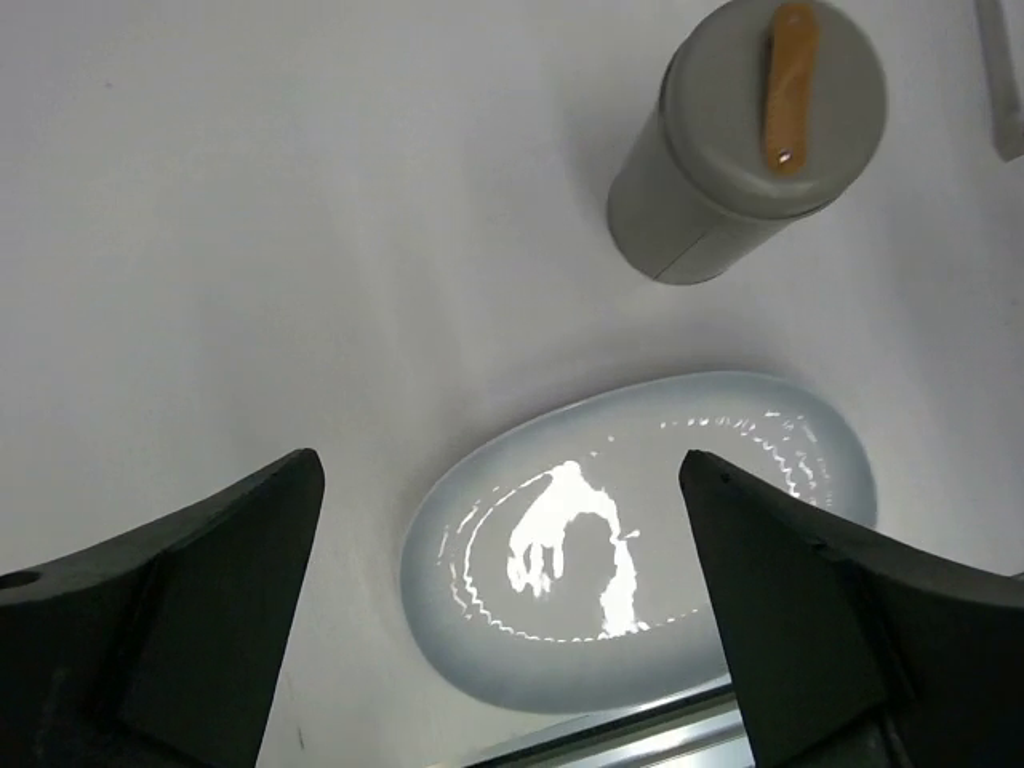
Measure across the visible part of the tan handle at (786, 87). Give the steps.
Actual size ≈ 2.0 cm
Edges: (768, 86), (810, 90)
Size in the image = √((810 - 768)² + (90 - 86)²) = 42 px
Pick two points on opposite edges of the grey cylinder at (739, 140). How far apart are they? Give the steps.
Actual size ≈ 9.7 cm
Edges: (667, 68), (812, 213)
Size in the image = √((812 - 667)² + (213 - 68)²) = 205 px
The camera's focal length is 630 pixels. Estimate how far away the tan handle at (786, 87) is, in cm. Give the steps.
Distance from the camera = focal length × actual size / size in the image = 630 × 2.0 / 42 = 30.0 cm
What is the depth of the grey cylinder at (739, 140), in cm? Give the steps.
Distance from the camera = focal length × actual size / size in the image = 630 × 9.7 / 205 = 29.8 cm
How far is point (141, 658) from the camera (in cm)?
7.7
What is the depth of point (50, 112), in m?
0.436
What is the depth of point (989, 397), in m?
0.448
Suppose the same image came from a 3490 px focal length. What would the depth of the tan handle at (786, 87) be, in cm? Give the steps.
Distance from the camera = focal length × actual size / size in the image = 3490 × 2.0 / 42 = 166.2 cm
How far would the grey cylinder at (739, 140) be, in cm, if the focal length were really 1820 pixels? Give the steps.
Distance from the camera = focal length × actual size / size in the image = 1820 × 9.7 / 205 = 86.1 cm
